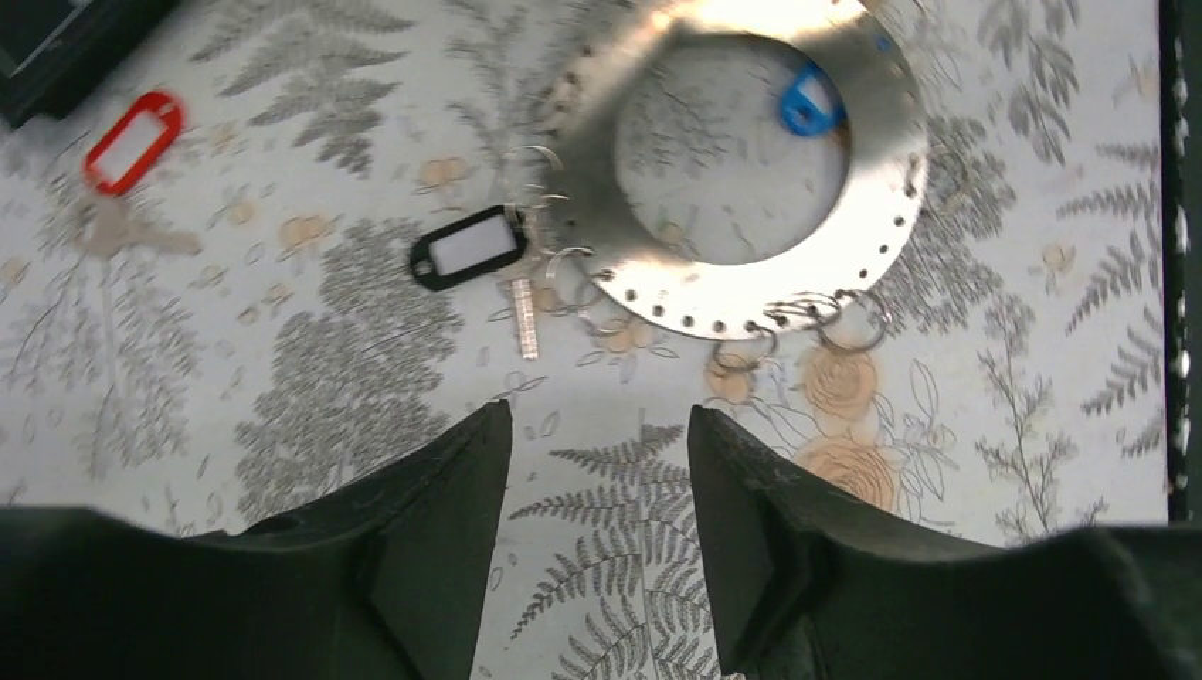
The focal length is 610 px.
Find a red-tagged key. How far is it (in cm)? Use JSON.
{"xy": [148, 128], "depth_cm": 24.1}
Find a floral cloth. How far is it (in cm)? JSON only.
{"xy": [236, 361], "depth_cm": 23.5}
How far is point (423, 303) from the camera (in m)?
0.232
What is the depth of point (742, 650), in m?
0.086
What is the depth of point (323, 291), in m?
0.235
